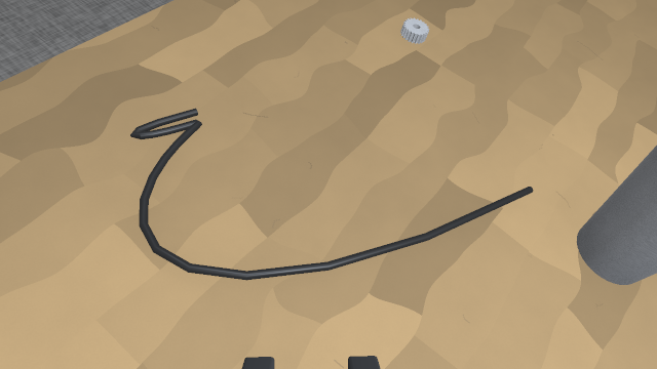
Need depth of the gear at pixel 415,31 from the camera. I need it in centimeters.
41.3
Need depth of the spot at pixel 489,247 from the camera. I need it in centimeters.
31.0
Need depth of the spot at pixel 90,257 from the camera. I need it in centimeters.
25.6
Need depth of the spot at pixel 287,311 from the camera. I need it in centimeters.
26.0
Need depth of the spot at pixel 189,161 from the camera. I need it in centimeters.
30.3
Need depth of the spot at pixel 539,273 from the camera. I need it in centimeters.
30.6
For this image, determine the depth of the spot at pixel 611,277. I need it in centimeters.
30.8
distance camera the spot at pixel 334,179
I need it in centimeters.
31.7
